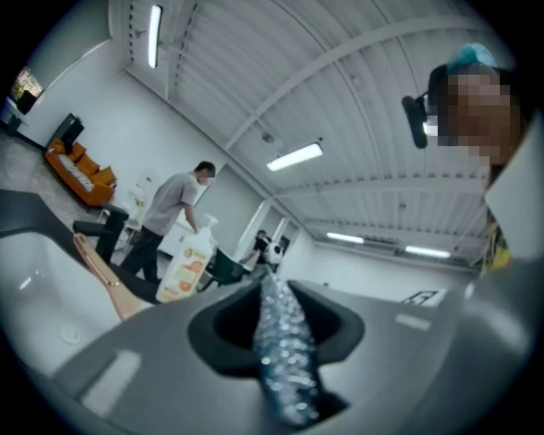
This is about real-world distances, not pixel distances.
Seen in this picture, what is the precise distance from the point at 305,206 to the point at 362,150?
2313 millimetres

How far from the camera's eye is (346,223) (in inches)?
133.39

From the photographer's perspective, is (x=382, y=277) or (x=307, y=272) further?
(x=307, y=272)

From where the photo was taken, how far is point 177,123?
6.615 ft

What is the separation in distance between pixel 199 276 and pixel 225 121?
2802mm

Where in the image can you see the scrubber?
(285,356)

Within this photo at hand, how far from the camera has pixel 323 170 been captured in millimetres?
2184

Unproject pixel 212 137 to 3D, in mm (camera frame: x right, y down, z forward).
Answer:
(-1341, -1787, 2418)

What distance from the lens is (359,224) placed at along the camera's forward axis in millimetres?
3090

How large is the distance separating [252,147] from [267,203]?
5.324 ft

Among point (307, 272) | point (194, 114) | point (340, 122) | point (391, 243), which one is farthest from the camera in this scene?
point (307, 272)

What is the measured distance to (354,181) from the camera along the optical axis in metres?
2.010

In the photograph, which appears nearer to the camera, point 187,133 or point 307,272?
point 187,133

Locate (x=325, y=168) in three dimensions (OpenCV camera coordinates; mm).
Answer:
(938, -881, 2135)

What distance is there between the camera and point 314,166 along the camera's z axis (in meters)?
2.204

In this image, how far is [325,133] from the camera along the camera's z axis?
5.075 feet

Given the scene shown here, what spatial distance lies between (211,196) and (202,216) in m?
0.487

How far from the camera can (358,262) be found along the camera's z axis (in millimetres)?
3655
